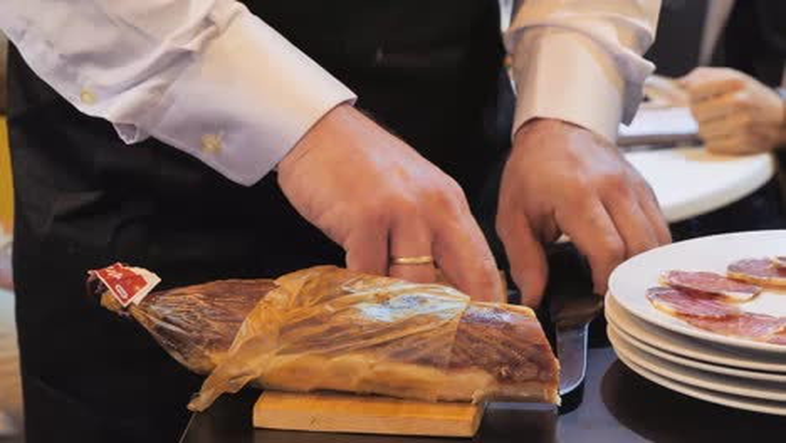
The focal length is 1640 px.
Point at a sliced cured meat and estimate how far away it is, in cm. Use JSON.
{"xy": [711, 284], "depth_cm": 108.1}
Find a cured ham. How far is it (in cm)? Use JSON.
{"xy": [350, 338], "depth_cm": 101.1}
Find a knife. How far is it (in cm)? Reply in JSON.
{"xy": [571, 314], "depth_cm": 113.0}
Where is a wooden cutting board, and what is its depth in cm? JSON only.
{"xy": [365, 415], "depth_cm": 97.7}
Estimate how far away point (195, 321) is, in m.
1.027
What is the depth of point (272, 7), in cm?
129.5
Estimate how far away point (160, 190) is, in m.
1.293
